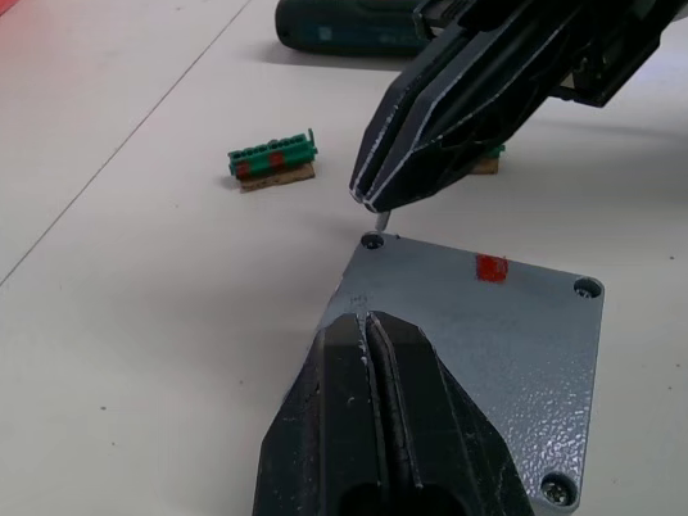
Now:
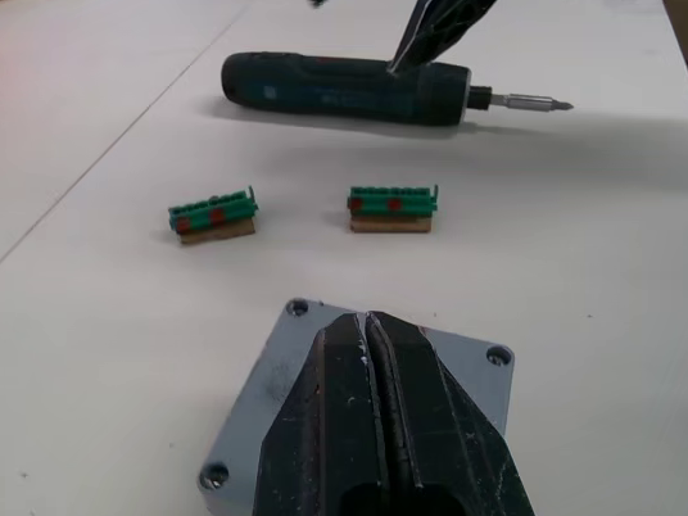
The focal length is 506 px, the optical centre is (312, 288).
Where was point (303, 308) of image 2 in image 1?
[379, 242]
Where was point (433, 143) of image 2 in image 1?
hidden
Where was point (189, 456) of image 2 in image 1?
[259, 392]
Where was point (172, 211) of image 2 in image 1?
[232, 155]
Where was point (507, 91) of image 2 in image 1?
hidden
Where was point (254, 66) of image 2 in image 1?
[309, 5]
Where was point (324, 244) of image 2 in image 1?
hidden
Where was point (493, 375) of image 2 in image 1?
[580, 309]
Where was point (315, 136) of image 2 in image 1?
[373, 78]
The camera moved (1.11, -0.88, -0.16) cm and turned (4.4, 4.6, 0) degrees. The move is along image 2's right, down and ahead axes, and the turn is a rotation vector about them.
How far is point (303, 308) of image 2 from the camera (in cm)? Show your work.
In image 1: (379, 242)
Lens distortion: small
Without the rotation = (379, 242) rotated by (-4.4, -4.6, 0) degrees = (338, 281)
Parallax in x = 338 - 303 = 35 px
Pixels from centre = 338 - 312 = 26 px
Depth = (focal length * move right - pixels from centre * move ahead) / parallax = (506 * 1.11 - 26 * (-0.16)) / 35 = (561.66 - (-4.16)) / 35 = 565.82 / 35 = 16.2 cm
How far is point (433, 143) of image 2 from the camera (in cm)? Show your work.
In image 1: hidden, so can't triangulate
Depth ≈ 32.8 cm
